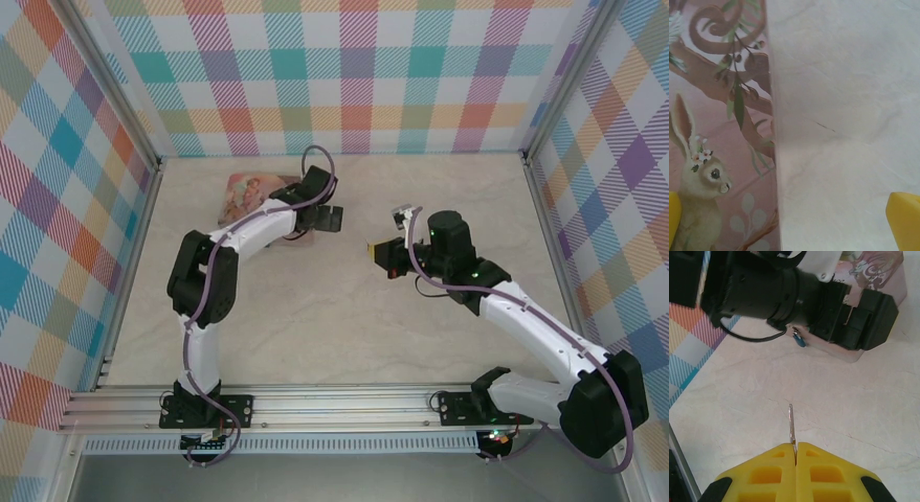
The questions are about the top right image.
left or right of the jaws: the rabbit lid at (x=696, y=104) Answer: left
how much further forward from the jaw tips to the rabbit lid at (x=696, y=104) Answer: 2.1 cm
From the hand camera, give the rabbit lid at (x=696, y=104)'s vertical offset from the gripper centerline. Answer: up: 4.0 cm
